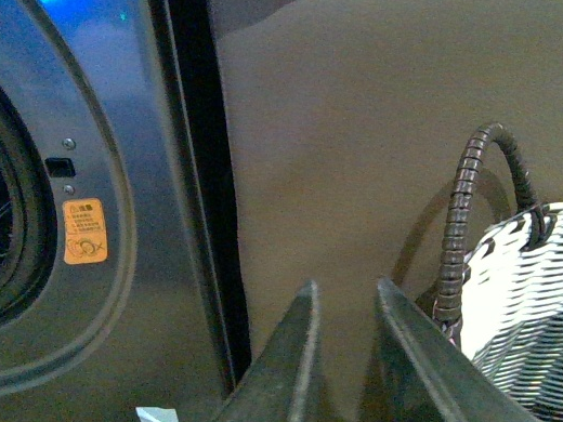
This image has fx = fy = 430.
**can u tell if the woven basket seen at x=546, y=315 is left or right of gripper**
Right

**Are the jaws nearer the dark handle seen at x=453, y=266 or the orange sticker seen at x=84, y=220?**
The dark handle

**What's the forward offset of the woven basket seen at x=546, y=315 from the fingertips along the tool axis?**
173 millimeters

**To aim the TCP right at the woven basket seen at x=546, y=315, is that up or down in the image?**
Down

